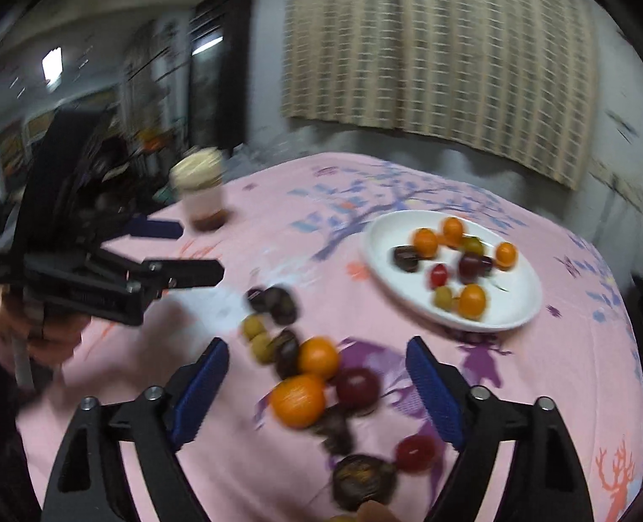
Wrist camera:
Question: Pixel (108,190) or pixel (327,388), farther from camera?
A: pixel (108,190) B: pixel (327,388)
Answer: A

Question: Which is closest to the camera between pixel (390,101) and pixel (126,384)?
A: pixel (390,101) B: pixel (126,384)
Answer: B

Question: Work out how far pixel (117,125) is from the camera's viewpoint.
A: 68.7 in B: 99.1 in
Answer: B

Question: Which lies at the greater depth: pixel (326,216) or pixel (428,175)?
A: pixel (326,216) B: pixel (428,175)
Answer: B

